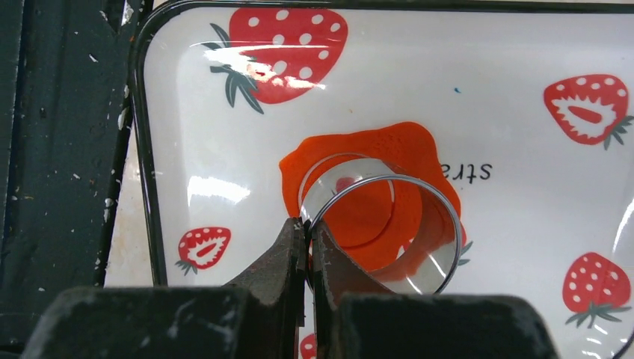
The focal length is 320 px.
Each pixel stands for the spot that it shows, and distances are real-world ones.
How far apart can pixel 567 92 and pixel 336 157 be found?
159mm

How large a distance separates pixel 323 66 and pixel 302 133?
0.044 metres

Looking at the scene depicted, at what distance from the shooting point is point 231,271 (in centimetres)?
23.3

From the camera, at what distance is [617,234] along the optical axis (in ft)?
0.776

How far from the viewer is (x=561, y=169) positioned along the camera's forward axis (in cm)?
22.4

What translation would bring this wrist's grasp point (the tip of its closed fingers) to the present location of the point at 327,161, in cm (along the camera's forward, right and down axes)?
(6.7, 1.1, -3.4)

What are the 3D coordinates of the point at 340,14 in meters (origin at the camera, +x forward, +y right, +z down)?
(0.196, 0.014, -0.102)

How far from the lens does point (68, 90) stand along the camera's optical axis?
20.1 centimetres

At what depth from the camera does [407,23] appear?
198 mm

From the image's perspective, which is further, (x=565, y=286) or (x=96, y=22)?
(x=565, y=286)

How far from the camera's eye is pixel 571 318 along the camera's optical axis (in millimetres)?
253

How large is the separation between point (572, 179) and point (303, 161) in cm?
19.0

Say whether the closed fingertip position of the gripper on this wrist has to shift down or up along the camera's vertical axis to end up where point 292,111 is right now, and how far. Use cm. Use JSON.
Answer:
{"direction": "up", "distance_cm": 6.6}

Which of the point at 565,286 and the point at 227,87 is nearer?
the point at 227,87

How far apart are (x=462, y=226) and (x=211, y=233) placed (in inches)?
7.02

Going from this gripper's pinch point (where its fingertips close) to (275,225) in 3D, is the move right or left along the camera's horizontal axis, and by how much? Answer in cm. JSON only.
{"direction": "left", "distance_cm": 2.5}

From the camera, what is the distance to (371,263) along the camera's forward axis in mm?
230

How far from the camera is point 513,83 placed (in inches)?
8.20

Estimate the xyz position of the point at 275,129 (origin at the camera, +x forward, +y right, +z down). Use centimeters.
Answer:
(21.1, -2.7, -3.4)

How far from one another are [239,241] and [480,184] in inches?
6.83

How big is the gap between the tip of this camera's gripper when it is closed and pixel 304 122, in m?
0.085

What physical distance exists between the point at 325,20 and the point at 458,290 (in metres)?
0.213

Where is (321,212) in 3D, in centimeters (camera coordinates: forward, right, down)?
(13.9, 0.2, 1.3)

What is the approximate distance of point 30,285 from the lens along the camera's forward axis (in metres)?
0.228

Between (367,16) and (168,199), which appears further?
(168,199)
